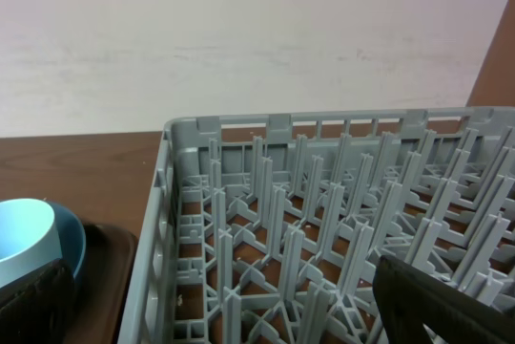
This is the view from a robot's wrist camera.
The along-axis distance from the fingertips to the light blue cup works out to 14.5 cm.
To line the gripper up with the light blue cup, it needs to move 18.9 cm to the left.
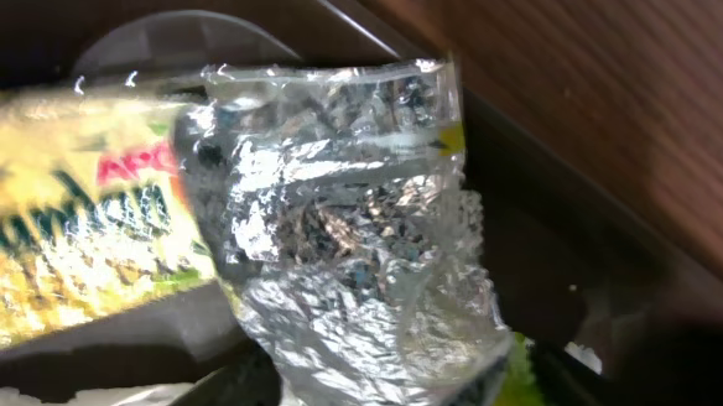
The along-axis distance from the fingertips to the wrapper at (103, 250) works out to 0.5 cm.
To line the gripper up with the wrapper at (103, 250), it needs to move 6.5 cm to the left.
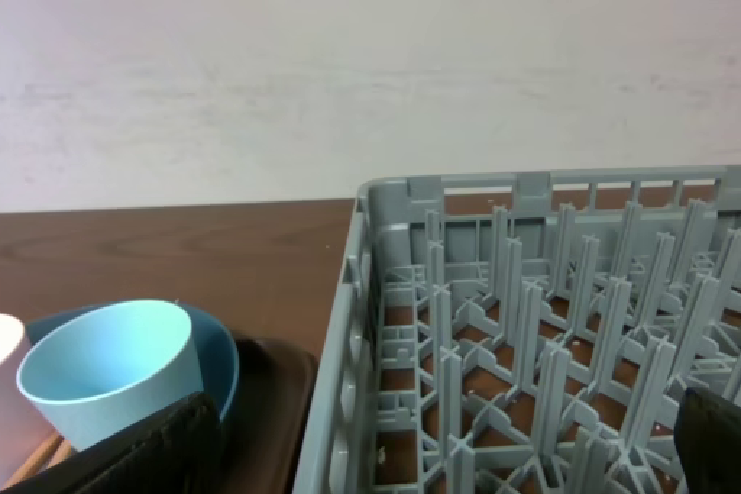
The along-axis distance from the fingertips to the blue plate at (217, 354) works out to 17.5 cm.
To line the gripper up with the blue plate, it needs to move 14.2 cm to the left.
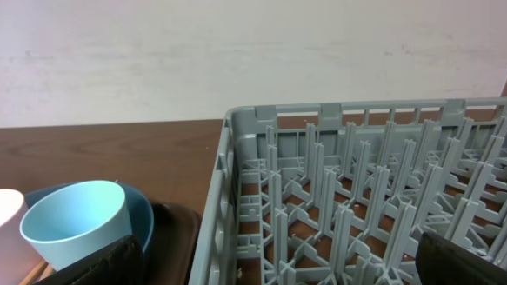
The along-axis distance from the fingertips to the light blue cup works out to 14.5 cm.
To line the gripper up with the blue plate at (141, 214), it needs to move 14.2 cm to the left.
